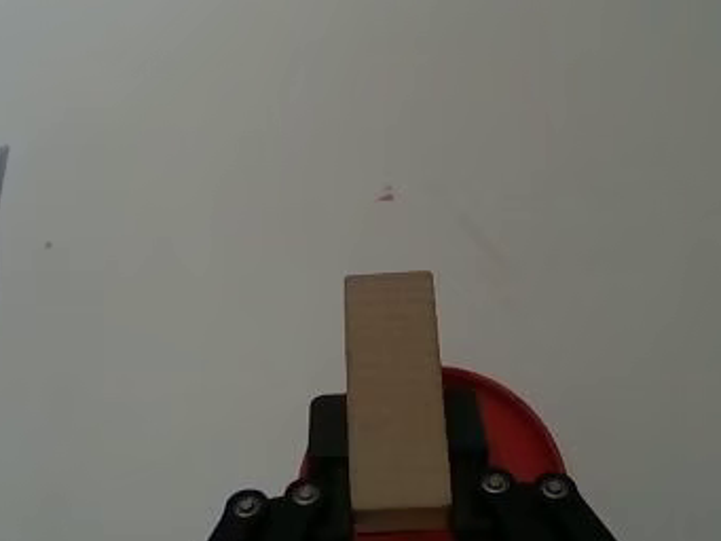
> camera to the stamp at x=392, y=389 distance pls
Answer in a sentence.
The stamp at x=392, y=389 sits about 0.160 m away.
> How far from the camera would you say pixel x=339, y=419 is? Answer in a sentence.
It's about 0.166 m away.
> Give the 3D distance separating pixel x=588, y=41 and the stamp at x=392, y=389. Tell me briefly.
Approximately 0.169 m.
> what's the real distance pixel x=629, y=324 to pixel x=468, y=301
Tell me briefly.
Looks like 0.044 m.
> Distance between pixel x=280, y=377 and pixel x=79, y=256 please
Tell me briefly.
0.076 m
